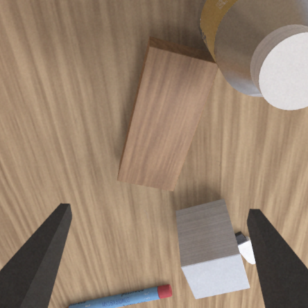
[INFO] distance between the bottle at [270, 49] and the block at [165, 113] (centimeters): 11.6
[INFO] the block at [165, 113] distance from lens (centimeters): 22.7
[INFO] the bottle at [270, 49] range from camera (centimeters): 11.7
[INFO] the marker at [127, 298] z distance from camera (centimeters): 37.3
[INFO] camera-to-USB stick at [245, 247] distance (centimeters): 33.2
[INFO] pixel [239, 95] depth value (centimeters): 24.8
[INFO] less depth (pixel [219, 187] vs pixel [156, 68]): pixel [156, 68]
